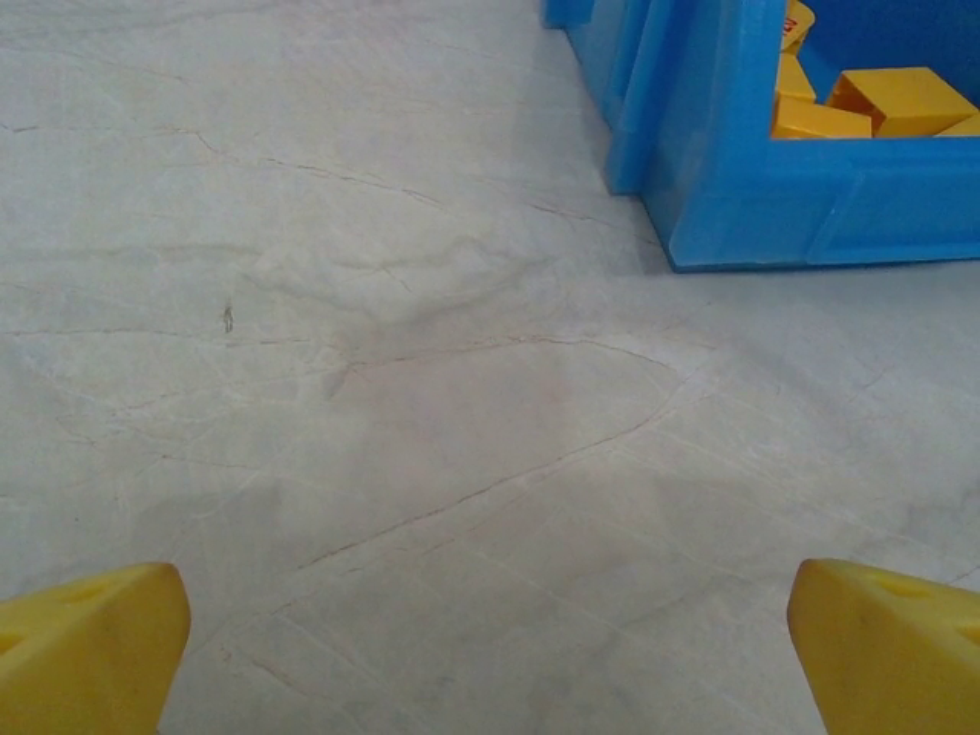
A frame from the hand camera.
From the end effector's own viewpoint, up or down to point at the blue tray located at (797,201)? Up.
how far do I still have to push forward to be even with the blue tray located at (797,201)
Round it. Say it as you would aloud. Four inches.
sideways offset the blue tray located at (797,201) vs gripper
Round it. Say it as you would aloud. Three inches to the right.
